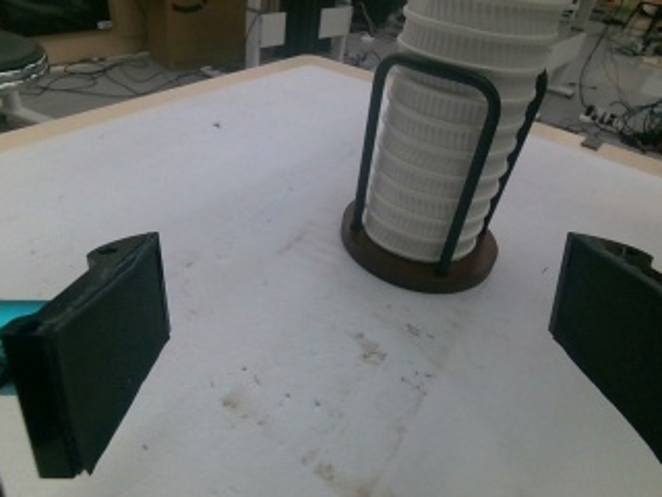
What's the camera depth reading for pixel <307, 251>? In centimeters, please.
The camera is 29.7 cm from pixel <307, 251>.
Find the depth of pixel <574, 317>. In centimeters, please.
9.3 cm, roughly.
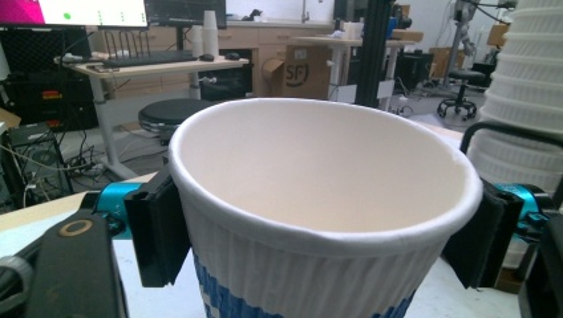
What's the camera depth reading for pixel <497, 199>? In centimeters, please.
The camera is 6.8 cm from pixel <497, 199>.
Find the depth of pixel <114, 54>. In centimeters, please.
147.8 cm, roughly.
